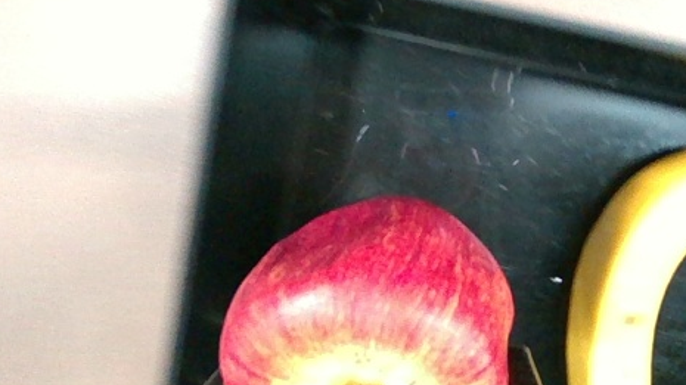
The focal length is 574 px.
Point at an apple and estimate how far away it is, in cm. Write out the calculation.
Location: (367, 366)
Opposite edges: (220, 359), (506, 359)
Size in pixels = 506 - 220 = 286 px
Physical size ≈ 6.3 cm
Distance = focal length × physical size / size in pixels = 574 × 6.3 / 286 = 12.6 cm
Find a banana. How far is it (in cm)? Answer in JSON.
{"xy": [631, 285], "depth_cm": 25.8}
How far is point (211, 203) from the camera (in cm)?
22.1
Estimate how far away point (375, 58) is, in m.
0.295
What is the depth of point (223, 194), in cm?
23.1
